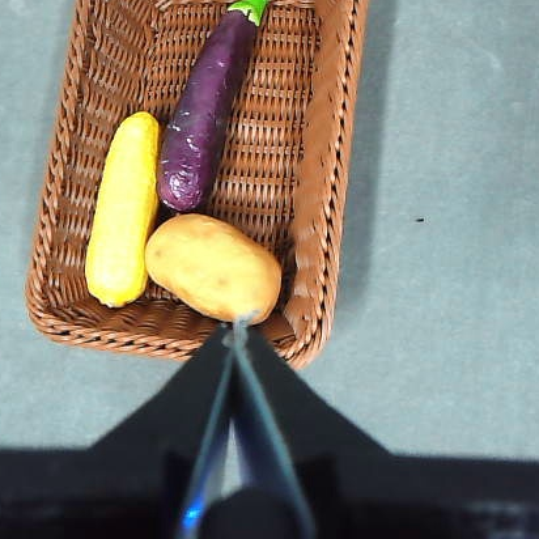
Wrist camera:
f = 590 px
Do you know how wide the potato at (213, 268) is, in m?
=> approx. 0.055 metres
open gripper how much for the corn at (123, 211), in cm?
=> approx. 3.9 centimetres
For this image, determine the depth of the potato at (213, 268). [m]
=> approx. 0.346 metres
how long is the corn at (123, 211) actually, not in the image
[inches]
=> approx. 5.2 inches
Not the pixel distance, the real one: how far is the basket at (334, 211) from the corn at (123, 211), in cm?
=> approx. 13.4 centimetres
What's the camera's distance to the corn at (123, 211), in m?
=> approx. 0.379 metres
